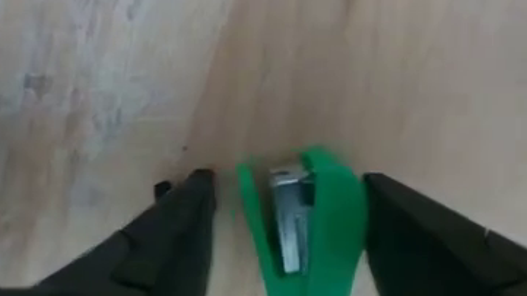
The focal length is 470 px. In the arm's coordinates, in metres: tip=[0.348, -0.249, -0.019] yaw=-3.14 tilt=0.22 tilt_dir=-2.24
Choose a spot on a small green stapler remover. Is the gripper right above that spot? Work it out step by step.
Small green stapler remover: at (301, 234)
Spot straight below the gripper: (282, 187)
Error right in the image ~ -0.002 m
Error up in the image ~ -0.001 m
Image right, in the arm's axes = (cos(yaw), sin(yaw)) = (cos(-3.14), sin(-3.14)) = (-1.000, -0.002)
Image up, in the arm's axes = (-sin(yaw), cos(yaw)) = (0.002, -1.000)
Move = error right * image right + error up * image up = -0.002 * (-1.000, -0.002) + (-0.001) * (0.002, -1.000) = (0.002, 0.001) m
Goal = tip + move = (0.348, -0.249) + (0.002, 0.001) = (0.350, -0.248) m
Length of the move = sqrt(0.002**2 + 0.001**2) = 0.002 m
Lined up (within 0.02 m)? 0.002 < 0.02, so yes
